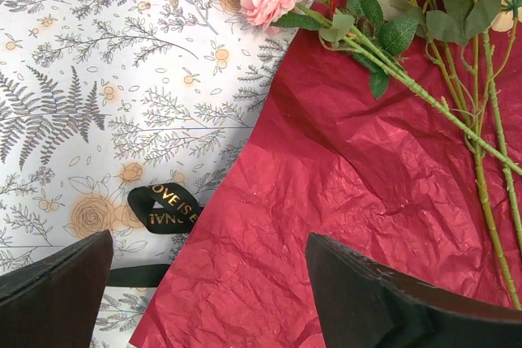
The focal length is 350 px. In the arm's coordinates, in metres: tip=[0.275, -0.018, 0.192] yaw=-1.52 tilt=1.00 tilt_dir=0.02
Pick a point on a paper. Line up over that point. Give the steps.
Paper: at (353, 169)
Spot straight below the gripper: (201, 242)
Offset right in the picture ≈ 0.141 m
Offset up in the picture ≈ 0.067 m
Picture right, in the arm's axes = (cos(yaw), sin(yaw)) = (cos(-1.52), sin(-1.52)) = (0.051, -0.999)
Picture up, in the arm's axes = (-sin(yaw), cos(yaw)) = (0.999, 0.051)
Move = offset right * picture right + offset up * picture up = 0.141 * (0.051, -0.999) + 0.067 * (0.999, 0.051) = (0.074, -0.137) m
New position = tip + move = (0.275, -0.018) + (0.074, -0.137) = (0.349, -0.155) m
Distance to move = sqrt(0.074^2 + (-0.137)^2) = 0.156 m
Lined up already (within 0.02 m)? 0.156 >= 0.02, so no
